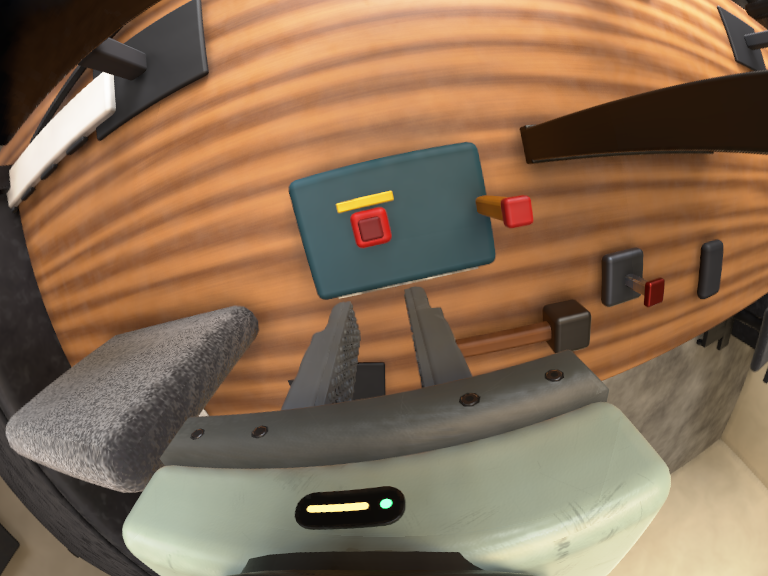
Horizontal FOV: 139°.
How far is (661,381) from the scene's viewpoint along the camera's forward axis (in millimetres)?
1463

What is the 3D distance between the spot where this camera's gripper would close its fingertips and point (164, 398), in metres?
0.259

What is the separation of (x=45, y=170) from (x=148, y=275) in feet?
1.335

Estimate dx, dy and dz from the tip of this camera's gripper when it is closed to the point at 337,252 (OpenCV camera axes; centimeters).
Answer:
(-5.5, -5.8, 19.7)

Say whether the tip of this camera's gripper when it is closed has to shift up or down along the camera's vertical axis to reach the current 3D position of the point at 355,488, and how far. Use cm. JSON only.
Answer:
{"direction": "down", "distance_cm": 2.0}

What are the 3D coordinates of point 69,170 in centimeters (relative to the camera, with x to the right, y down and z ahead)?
(-67.6, -25.3, 40.5)

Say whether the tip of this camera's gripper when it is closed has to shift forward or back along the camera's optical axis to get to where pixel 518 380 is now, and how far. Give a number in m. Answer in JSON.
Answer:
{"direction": "back", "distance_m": 0.119}

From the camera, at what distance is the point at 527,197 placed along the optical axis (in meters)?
0.256

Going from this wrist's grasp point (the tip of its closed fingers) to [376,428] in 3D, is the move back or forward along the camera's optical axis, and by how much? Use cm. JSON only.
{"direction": "back", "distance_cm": 12.2}

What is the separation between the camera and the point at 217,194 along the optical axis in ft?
1.448

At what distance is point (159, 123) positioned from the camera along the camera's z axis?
0.397 meters

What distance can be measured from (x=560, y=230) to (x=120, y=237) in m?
0.799

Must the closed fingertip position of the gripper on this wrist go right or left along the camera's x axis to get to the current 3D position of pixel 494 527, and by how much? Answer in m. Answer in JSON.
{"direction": "right", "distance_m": 0.017}

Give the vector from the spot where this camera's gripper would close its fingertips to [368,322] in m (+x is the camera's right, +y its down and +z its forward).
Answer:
(-0.024, 0.041, 0.325)

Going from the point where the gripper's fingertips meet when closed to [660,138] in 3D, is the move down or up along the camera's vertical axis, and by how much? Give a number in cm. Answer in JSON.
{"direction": "up", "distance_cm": 13.2}

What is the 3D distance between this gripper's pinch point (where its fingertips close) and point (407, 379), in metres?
0.391

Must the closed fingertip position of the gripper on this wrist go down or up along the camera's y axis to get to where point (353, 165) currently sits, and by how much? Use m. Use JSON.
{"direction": "up", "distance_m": 0.160}

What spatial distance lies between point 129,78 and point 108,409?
528 mm

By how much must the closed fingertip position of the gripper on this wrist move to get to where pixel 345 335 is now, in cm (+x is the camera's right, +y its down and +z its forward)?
(-1.7, 0.8, -3.7)

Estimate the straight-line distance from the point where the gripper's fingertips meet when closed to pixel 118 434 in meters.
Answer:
0.265
